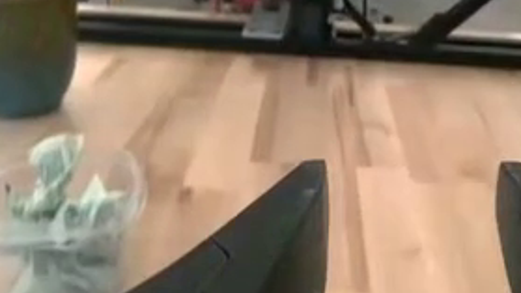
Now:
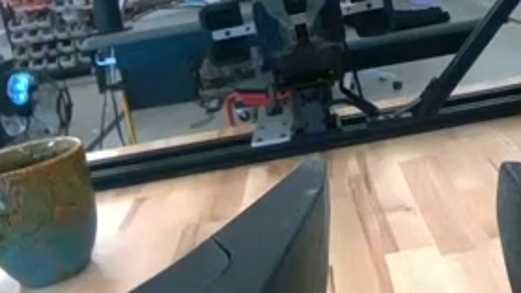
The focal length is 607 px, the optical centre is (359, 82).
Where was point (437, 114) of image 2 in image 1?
[433, 49]
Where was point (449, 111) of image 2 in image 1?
[445, 48]
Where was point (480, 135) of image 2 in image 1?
[472, 79]
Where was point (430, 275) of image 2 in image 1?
[397, 196]
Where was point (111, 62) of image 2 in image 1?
out of view
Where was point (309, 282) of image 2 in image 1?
on the gripper
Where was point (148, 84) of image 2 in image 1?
out of view
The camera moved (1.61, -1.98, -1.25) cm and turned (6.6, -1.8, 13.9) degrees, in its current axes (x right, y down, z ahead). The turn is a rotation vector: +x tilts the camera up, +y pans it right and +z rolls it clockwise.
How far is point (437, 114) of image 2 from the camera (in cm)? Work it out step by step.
In image 1: (433, 49)
Lens distortion: small
Without the rotation = (433, 49) rotated by (-6.6, 1.8, -13.9) degrees = (450, 99)
Parallax in y = 99 - 114 = -15 px
Pixels from centre = 99 - 82 = 17 px
Depth = (focal length × move down - pixels from centre × move ahead) / parallax = (607 × (-1.98) - 17 × (-1.25)) / (-15) = (-1201.86 - (-21.25)) / (-15) = -1180.61 / (-15) = 78.7 cm
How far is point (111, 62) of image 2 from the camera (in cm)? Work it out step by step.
In image 1: out of view, so can't triangulate
Depth ≈ 110.9 cm
